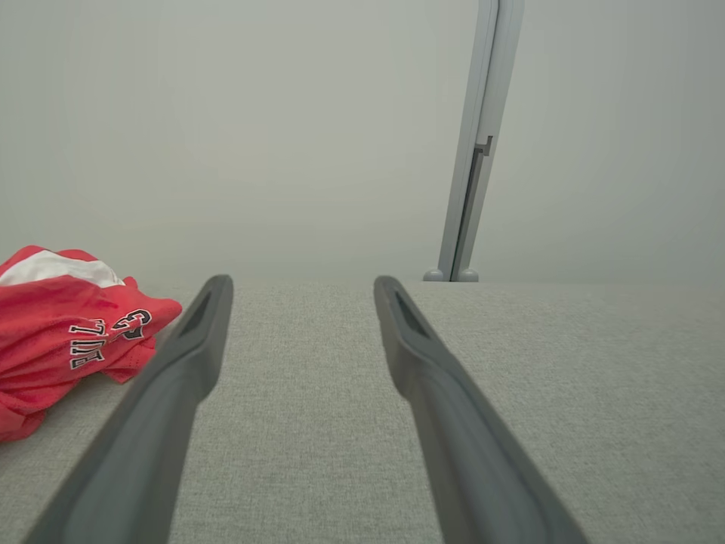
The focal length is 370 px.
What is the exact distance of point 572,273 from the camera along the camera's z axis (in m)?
0.818

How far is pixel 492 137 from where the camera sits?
678 mm

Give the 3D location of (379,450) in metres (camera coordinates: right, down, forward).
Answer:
(0.011, 0.115, 0.243)

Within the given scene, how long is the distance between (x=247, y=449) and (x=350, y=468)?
67mm

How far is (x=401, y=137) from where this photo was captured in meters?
0.661

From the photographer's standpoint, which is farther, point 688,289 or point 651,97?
point 651,97

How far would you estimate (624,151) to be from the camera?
2.320ft

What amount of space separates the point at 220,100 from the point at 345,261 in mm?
380

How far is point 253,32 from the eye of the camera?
22.12 inches

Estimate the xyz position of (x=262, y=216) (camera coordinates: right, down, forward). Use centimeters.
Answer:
(-19.5, -10.8, 70.2)

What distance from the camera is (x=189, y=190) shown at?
26.16 inches

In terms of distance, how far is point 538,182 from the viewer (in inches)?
28.42

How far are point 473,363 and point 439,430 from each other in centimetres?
27.5

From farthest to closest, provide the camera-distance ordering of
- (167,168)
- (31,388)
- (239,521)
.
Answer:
(167,168)
(31,388)
(239,521)

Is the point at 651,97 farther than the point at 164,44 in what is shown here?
Yes

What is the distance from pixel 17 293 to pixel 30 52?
0.603 metres

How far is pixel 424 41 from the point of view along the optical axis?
59.7cm

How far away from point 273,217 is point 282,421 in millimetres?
511

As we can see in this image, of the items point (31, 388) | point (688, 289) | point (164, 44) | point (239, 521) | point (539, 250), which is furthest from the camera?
point (539, 250)

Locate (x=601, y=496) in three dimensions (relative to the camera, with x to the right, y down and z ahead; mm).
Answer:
(138, 130, 229)

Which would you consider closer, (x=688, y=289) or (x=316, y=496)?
(x=316, y=496)

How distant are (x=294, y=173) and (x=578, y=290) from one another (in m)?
0.475

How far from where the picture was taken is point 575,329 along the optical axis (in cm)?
38.8
